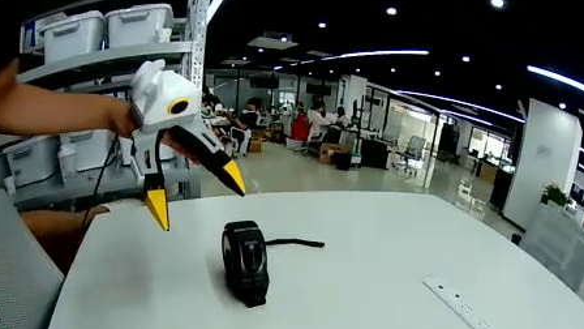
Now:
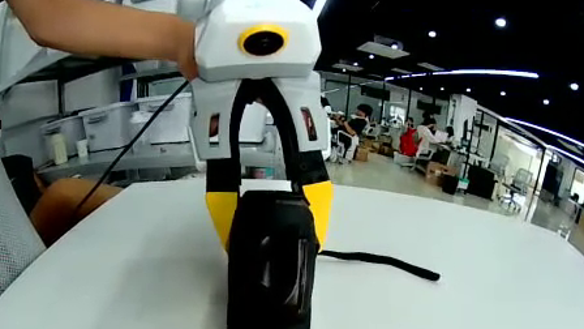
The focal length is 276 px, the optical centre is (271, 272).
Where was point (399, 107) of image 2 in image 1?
[288, 92]
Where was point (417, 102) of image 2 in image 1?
[307, 86]
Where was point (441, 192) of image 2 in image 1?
[335, 169]
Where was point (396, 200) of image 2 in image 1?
[293, 198]
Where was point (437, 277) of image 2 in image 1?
[323, 244]
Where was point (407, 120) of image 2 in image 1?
[297, 105]
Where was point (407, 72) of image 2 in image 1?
[295, 60]
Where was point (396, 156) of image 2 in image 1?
[289, 141]
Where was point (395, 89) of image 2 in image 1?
[284, 76]
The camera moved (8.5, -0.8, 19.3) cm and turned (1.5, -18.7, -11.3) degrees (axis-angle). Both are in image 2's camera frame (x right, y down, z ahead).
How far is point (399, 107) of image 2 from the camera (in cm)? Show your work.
Match in image 1: (288, 92)
Lens distortion: too large to triangulate
Depth by eye ~ 467.8 cm
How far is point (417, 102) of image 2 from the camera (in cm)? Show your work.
Match in image 1: (307, 86)
Lens distortion: too large to triangulate
Depth by eye ~ 453.3 cm
